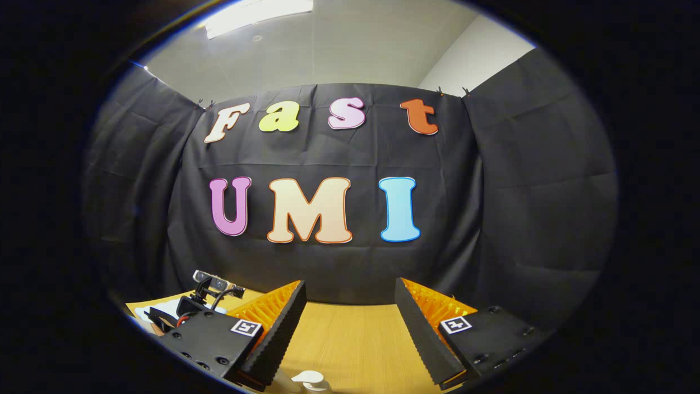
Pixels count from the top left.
<question>Please tell me the depth of pixel (338, 115) as seen from the camera. Report lengths in cm. Just the number.</question>
<answer>86.3</answer>
<question>Between pixel (389, 325) and pixel (437, 90), which is further from where the shot was taken?</question>
<answer>pixel (437, 90)</answer>
<question>How much distance lies between pixel (389, 325) and pixel (232, 314), point to point (cm)? Just the number.</question>
<answer>67.6</answer>
<question>What's nearer the camera in this picture, pixel (232, 314) or pixel (426, 79)?</question>
<answer>pixel (232, 314)</answer>
<question>Does the gap between the lens and pixel (482, 177) exceed 200 centimeters? (Y/N)</question>
<answer>N</answer>
<question>Find the distance between pixel (379, 170) and the camera. Report lengths in cm. Just the number.</question>
<answer>80.8</answer>
